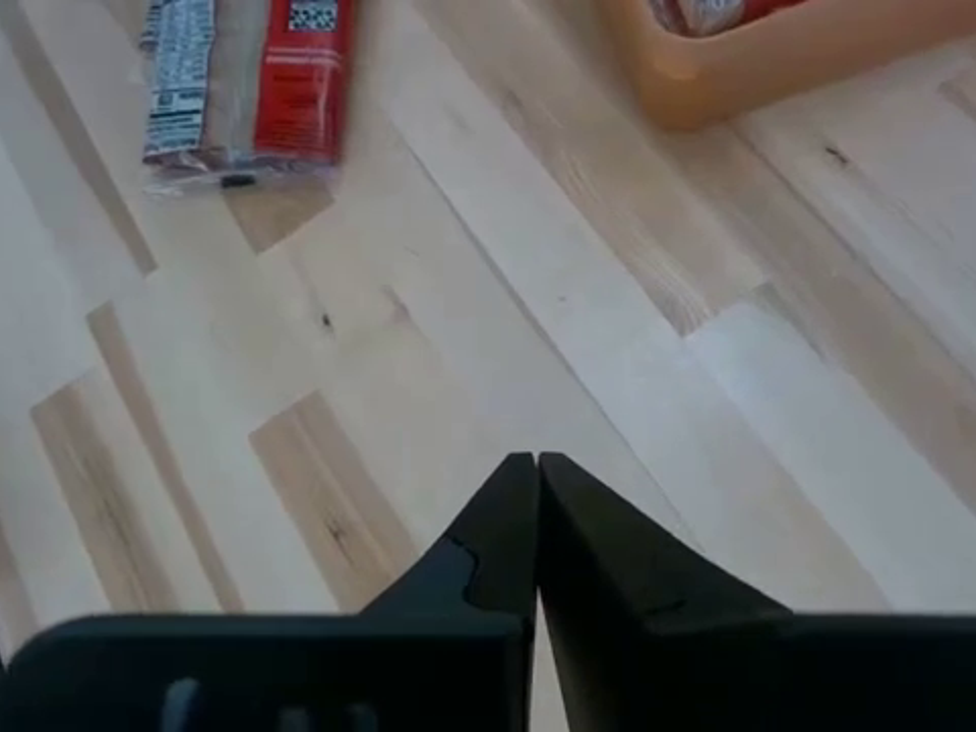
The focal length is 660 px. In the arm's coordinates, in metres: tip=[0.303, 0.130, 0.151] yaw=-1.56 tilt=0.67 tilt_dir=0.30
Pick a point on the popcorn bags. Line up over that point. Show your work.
Popcorn bags: pixel (253, 82)
Where the gripper would land: (589, 526)
Offset right in the picture: about -0.152 m
Offset up in the picture: about 0.212 m
Picture right, in the arm's axes = (cos(yaw), sin(yaw)) = (cos(-1.56), sin(-1.56)) = (0.011, -1.000)
Picture up, in the arm's axes = (-sin(yaw), cos(yaw)) = (1.000, 0.011)
Move = offset right * picture right + offset up * picture up = -0.152 * (0.011, -1.000) + 0.212 * (1.000, 0.011) = (0.210, 0.154) m
New position = tip + move = (0.303, 0.130) + (0.210, 0.154) = (0.513, 0.284) m
Distance to move = sqrt(0.210^2 + 0.154^2) = 0.260 m
Lined up before moving (within 0.02 m)? 0.260 >= 0.02, so no
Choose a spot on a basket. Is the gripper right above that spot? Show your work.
Basket: pixel (794, 49)
Where the gripper would land: (589, 526)
Offset right in the picture: about 0.088 m
Offset up in the picture: about 0.175 m
Picture right, in the arm's axes = (cos(yaw), sin(yaw)) = (cos(-1.56), sin(-1.56)) = (0.011, -1.000)
Picture up, in the arm's axes = (-sin(yaw), cos(yaw)) = (1.000, 0.011)
Move = offset right * picture right + offset up * picture up = 0.088 * (0.011, -1.000) + 0.175 * (1.000, 0.011) = (0.176, -0.086) m
New position = tip + move = (0.303, 0.130) + (0.176, -0.086) = (0.479, 0.044) m
Distance to move = sqrt(0.176^2 + (-0.086)^2) = 0.196 m
Lined up (within 0.02 m)? 0.196 >= 0.02, so no
